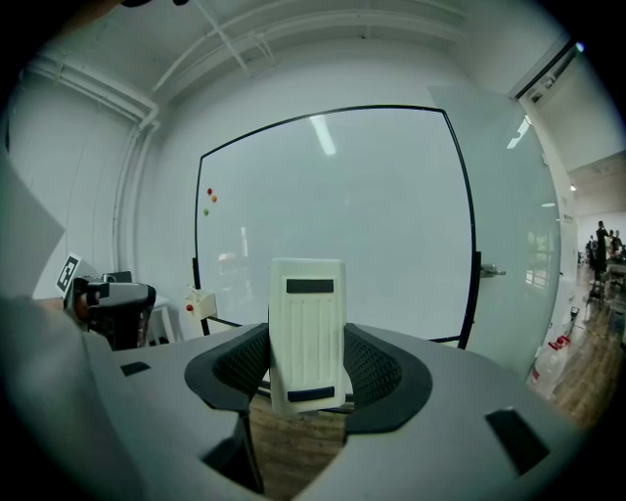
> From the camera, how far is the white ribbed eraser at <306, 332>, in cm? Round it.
Close to 10 cm.
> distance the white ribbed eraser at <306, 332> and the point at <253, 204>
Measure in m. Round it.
Around 0.57 m, point to point.
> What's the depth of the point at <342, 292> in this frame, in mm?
I'd estimate 103 mm.
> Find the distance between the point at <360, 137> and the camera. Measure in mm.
That's 440 mm.
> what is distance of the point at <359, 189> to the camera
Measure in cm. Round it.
It's roughly 45 cm from the lens.
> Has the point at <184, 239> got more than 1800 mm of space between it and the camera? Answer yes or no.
No.
